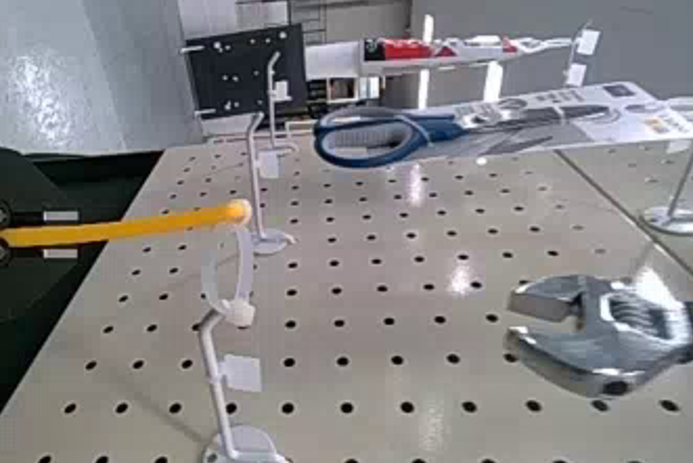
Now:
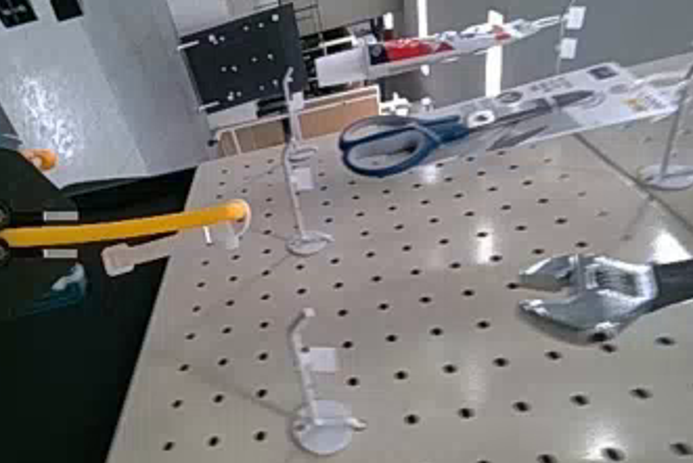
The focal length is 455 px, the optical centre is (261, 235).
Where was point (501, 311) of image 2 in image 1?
[475, 345]
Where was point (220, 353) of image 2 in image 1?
[139, 353]
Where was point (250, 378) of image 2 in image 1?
[166, 388]
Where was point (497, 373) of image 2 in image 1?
[463, 420]
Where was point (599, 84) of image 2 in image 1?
[615, 101]
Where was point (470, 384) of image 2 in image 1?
[429, 429]
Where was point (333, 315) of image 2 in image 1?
[280, 325]
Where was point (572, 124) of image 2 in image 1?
[581, 138]
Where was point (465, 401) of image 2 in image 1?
[421, 450]
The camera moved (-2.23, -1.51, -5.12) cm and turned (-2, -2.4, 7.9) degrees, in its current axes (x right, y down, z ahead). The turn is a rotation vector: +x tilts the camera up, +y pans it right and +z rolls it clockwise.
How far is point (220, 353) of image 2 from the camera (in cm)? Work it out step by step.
Same point in image 1: (139, 353)
Lens distortion: small
With the camera's turn undone = (139, 353) rotated by (2, 2.4, -7.9) degrees = (176, 349)
Shift in x = 176 − 220 = -44 px
Pixels from centre = 176 − 261 = -85 px
Depth = (focal length × move right − pixels from centre × move ahead) / shift = (455 × (-2.23) − (-85) × (-5.12)) / (-44) = (-1014.65 − 435.2) / (-44) = -1449.85 / (-44) = 33.0 cm
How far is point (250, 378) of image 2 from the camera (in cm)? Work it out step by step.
Same point in image 1: (166, 388)
Lens distortion: small
With the camera's turn undone = (166, 388) rotated by (2, 2.4, -7.9) degrees = (207, 380)
Shift in x = 207 − 250 = -43 px
Pixels from centre = 207 − 261 = -54 px
Depth = (focal length × move right − pixels from centre × move ahead) / shift = (455 × (-2.23) − (-54) × (-5.12)) / (-43) = (-1014.65 − 276.48) / (-43) = -1291.13 / (-43) = 30.0 cm
